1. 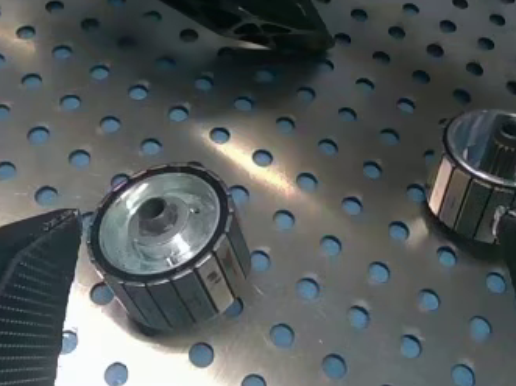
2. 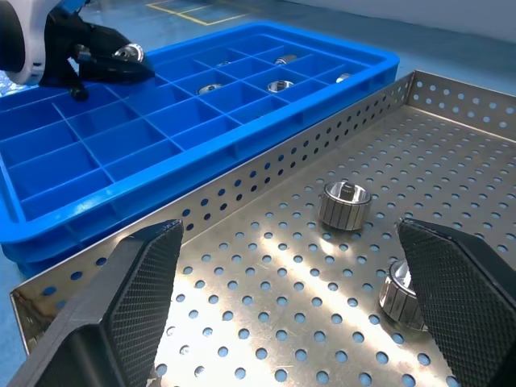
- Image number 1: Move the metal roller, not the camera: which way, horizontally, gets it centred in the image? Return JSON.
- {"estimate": "right"}
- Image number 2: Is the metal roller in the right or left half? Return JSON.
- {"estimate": "right"}
